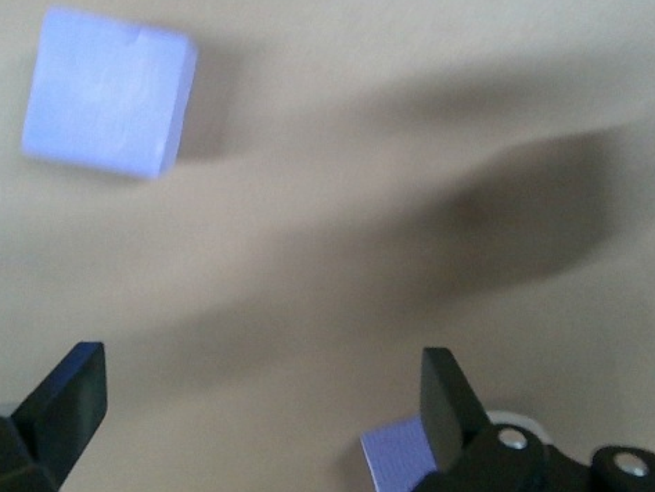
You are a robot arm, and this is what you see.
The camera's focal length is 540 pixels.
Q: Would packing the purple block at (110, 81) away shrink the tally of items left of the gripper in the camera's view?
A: Yes.
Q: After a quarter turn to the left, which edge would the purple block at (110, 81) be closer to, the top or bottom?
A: Bottom.
